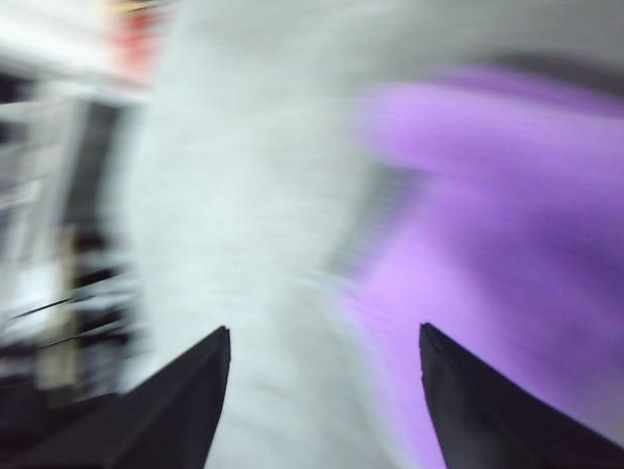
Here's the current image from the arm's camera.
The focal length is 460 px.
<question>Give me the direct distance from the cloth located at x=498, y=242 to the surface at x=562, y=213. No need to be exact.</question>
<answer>1 inch.</answer>
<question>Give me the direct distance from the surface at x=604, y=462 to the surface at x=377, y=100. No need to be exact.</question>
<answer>7 inches.</answer>
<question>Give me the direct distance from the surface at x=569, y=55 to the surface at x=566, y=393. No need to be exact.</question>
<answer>4 inches.</answer>
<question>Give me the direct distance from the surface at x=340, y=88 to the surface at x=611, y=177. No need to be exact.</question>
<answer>6 inches.</answer>
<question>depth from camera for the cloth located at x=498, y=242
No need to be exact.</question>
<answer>6 inches.</answer>
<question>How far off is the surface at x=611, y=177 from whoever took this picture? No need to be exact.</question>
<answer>5 inches.</answer>
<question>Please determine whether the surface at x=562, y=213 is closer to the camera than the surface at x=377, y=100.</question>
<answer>Yep.</answer>
